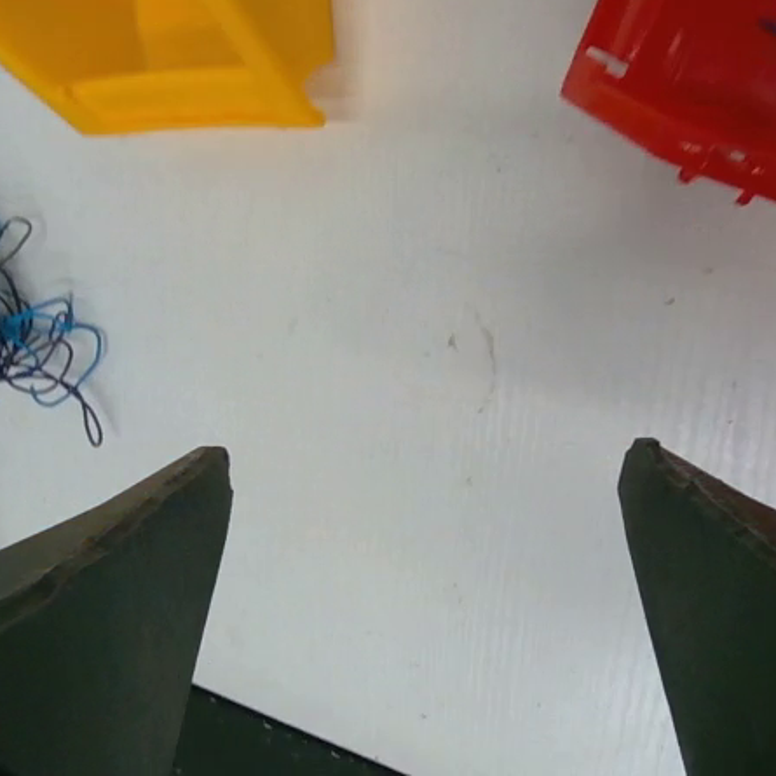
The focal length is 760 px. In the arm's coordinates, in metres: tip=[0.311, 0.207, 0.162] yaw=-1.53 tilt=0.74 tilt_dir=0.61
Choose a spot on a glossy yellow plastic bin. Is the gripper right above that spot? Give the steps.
Glossy yellow plastic bin: at (166, 34)
Where the gripper would land: (605, 315)
Error right in the image: about -0.193 m
Error up in the image: about 0.106 m
Image right, in the arm's axes = (cos(yaw), sin(yaw)) = (cos(-1.53), sin(-1.53)) = (0.041, -0.999)
Image up, in the arm's axes = (-sin(yaw), cos(yaw)) = (0.999, 0.041)
Move = error right * image right + error up * image up = -0.193 * (0.041, -0.999) + 0.106 * (0.999, 0.041) = (0.098, 0.197) m
New position = tip + move = (0.311, 0.207) + (0.098, 0.197) = (0.409, 0.404) m
Length of the move = sqrt(0.098^2 + 0.197^2) = 0.220 m
Lined up (within 0.02 m)? 0.220 >= 0.02, so no
